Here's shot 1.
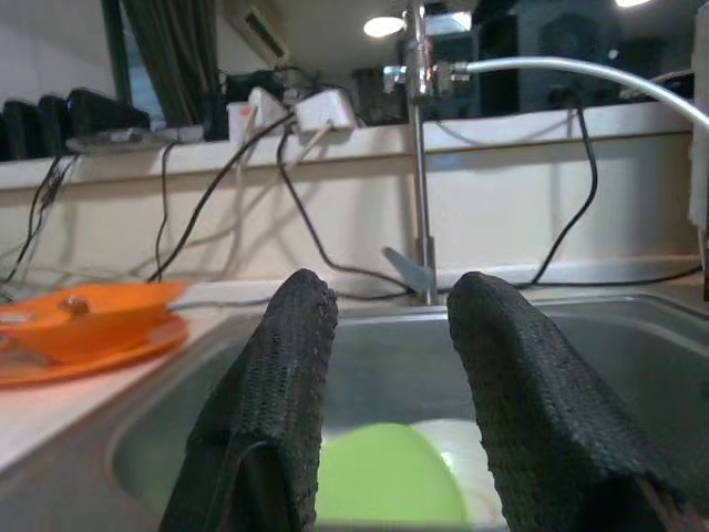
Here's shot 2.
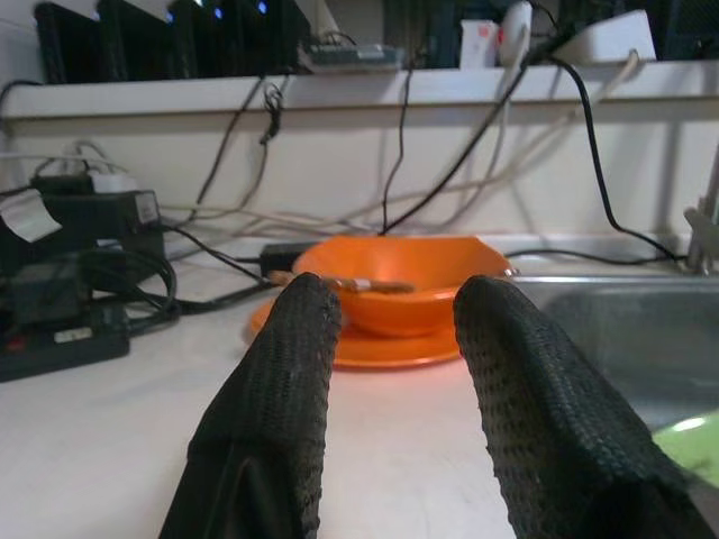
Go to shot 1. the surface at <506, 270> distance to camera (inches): 25
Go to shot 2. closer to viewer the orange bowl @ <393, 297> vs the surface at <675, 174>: orange bowl @ <393, 297>
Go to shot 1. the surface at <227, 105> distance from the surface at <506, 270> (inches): 19
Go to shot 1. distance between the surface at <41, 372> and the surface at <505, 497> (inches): 19
